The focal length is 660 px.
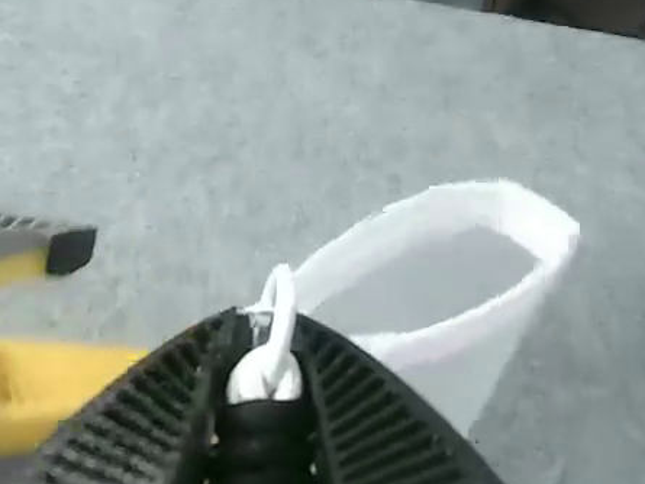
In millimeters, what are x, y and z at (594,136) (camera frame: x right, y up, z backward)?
(174, 67, -426)

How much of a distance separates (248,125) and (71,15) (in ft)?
0.63

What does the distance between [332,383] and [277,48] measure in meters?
0.41

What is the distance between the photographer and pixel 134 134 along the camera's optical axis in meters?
0.46

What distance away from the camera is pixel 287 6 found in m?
0.51

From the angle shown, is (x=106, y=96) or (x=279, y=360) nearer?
(x=279, y=360)

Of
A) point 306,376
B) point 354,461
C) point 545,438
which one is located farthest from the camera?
point 545,438

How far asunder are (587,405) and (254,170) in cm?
24.3

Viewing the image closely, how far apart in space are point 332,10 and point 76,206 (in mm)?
239

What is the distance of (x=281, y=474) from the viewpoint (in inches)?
4.21

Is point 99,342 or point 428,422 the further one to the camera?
point 99,342

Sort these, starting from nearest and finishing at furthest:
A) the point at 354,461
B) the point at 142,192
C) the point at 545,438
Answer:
1. the point at 354,461
2. the point at 545,438
3. the point at 142,192

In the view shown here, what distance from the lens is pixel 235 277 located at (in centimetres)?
40.2

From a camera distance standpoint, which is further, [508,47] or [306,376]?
[508,47]

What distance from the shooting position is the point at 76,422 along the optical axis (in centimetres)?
9.5

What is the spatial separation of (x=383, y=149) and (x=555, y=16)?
1.01m

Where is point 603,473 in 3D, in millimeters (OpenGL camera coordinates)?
(139, -115, -334)

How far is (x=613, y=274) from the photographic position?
38.1cm

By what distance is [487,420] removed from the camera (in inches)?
13.79

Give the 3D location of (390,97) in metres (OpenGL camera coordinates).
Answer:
(0.047, 0.100, -0.456)

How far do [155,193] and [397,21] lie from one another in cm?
22.0

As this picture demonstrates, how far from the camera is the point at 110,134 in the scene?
0.46m

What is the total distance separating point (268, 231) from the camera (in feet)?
1.36
